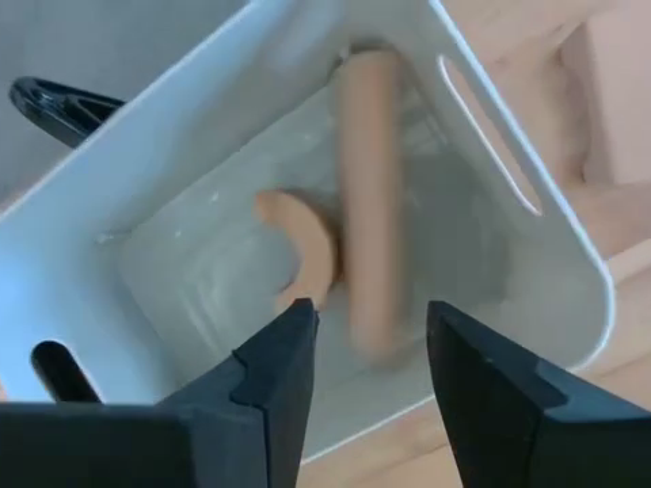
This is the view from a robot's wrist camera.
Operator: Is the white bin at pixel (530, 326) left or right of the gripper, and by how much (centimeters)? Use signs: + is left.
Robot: -6.2
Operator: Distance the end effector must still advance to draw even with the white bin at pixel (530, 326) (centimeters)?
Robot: 4.2
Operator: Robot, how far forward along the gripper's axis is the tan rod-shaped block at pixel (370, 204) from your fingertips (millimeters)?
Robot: 79
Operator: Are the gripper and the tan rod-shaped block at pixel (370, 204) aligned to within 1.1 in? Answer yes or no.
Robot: yes
